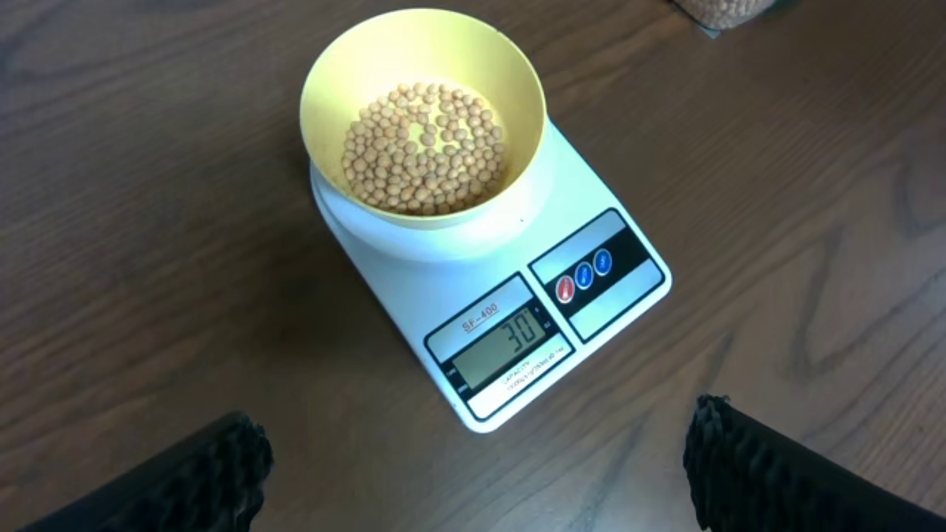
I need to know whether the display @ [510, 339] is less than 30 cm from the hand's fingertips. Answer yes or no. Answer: yes
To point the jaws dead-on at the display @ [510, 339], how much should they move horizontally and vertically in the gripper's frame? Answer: 1.9 cm to the right, 8.1 cm down
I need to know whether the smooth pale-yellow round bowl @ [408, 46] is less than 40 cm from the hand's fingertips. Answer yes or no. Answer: yes
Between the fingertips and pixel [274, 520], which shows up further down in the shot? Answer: pixel [274, 520]
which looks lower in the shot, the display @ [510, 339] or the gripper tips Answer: the gripper tips
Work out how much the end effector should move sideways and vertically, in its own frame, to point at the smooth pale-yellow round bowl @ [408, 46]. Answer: 3.7 cm to the left, 6.5 cm up
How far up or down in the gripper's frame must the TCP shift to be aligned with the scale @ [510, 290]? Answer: 5.9 cm down
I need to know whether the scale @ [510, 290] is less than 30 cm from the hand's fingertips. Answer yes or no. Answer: yes
